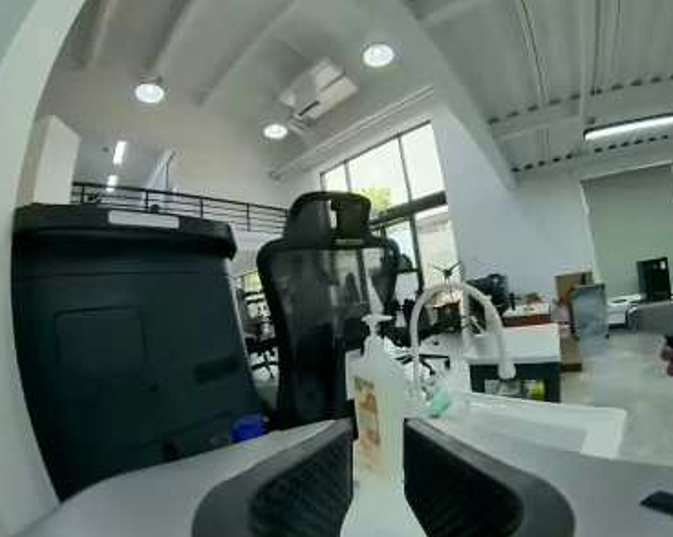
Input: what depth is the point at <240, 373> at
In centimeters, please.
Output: Around 64.2 centimeters.
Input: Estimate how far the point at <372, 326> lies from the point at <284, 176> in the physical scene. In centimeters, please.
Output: Approximately 760.0 centimeters.
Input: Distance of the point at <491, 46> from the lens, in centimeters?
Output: Maybe 173.2 centimeters.
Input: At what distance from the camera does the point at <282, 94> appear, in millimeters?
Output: Roughly 5611 millimeters from the viewpoint.
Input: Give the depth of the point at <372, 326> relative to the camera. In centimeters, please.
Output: About 50.4 centimeters.
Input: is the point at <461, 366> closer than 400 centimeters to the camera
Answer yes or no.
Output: yes
